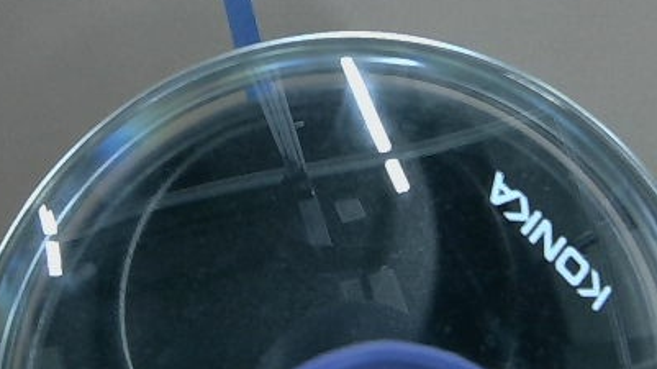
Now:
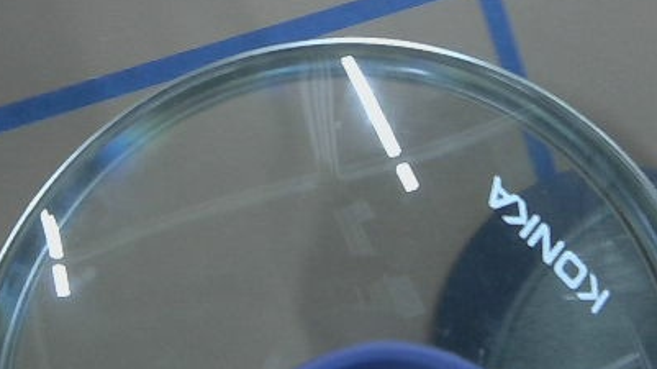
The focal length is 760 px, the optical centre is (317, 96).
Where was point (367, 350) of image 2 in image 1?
moved
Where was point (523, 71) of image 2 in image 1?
out of view
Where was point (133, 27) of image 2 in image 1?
out of view
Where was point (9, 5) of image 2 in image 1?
out of view
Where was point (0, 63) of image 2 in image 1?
out of view
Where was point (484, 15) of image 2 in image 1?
out of view
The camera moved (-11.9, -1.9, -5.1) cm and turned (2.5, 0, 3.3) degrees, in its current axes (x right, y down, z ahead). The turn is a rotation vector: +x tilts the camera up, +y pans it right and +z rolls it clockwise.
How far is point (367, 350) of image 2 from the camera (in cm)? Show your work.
Same point in image 1: it moved, so can't triangulate
Depth ≈ 15.9 cm
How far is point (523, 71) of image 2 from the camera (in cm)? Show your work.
Same point in image 1: out of view, so can't triangulate
Depth ≈ 33.4 cm
